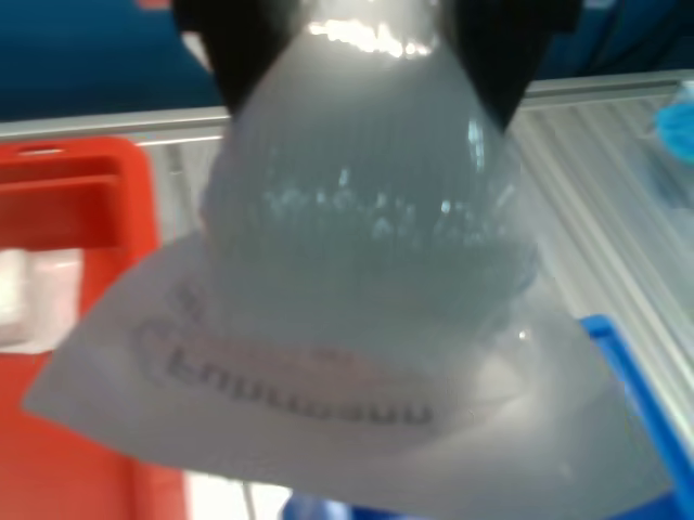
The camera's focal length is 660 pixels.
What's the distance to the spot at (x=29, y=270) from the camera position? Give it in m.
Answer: 0.388
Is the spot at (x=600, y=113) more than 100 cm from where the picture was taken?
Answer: Nope.
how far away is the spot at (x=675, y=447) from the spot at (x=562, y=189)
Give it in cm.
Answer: 29.9
